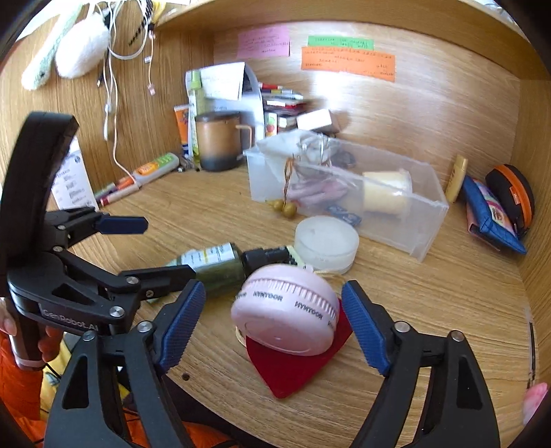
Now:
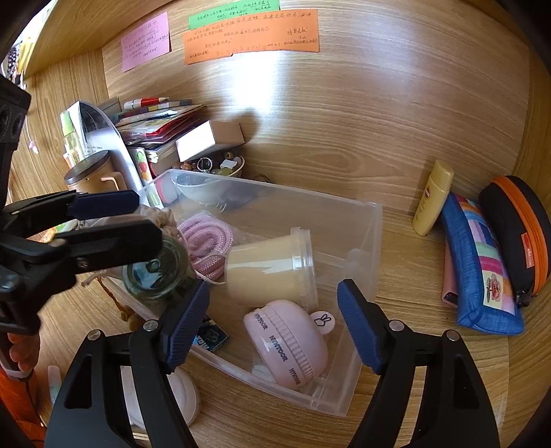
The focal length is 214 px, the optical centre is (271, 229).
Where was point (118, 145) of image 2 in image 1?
[254, 108]
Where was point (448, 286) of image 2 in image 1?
[471, 221]
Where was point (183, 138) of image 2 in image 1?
[300, 117]
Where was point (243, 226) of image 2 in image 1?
hidden
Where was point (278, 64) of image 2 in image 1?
[368, 85]
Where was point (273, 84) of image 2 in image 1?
[364, 96]
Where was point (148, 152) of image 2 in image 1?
[279, 118]
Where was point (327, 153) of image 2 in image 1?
[393, 145]
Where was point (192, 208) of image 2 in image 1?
hidden
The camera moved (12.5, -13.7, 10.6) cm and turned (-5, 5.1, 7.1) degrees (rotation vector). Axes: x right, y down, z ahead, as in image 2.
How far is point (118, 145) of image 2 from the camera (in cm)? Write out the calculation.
In image 1: (254, 108)
Lens distortion: too large to triangulate
Depth ≈ 23.2 cm
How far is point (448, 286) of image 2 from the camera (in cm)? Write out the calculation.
In image 1: (471, 221)
Lens distortion: too large to triangulate
Depth ≈ 16.5 cm
